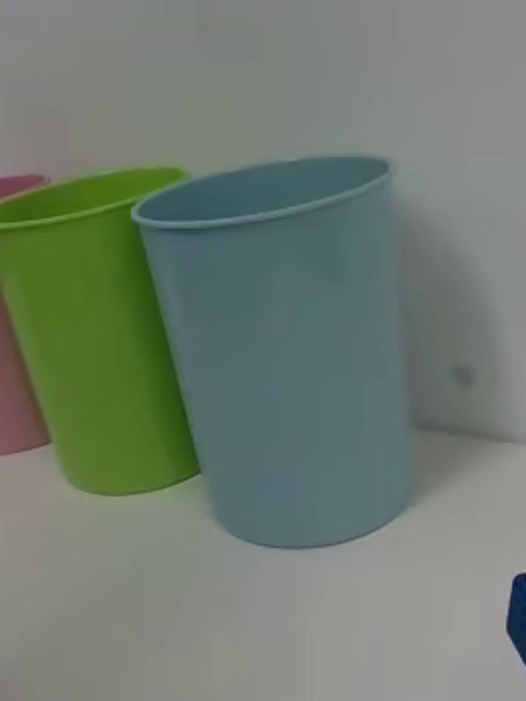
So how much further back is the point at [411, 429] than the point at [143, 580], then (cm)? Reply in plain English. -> About 12.9 centimeters further away.
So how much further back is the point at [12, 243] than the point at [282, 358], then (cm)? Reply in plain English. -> About 8.2 centimeters further away.
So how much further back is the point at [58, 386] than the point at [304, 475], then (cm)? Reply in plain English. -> About 9.6 centimeters further away.
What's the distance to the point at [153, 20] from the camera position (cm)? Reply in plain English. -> It's roughly 60.9 centimeters from the lens.
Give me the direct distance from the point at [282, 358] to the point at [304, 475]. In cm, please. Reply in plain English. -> I get 8.2 centimeters.
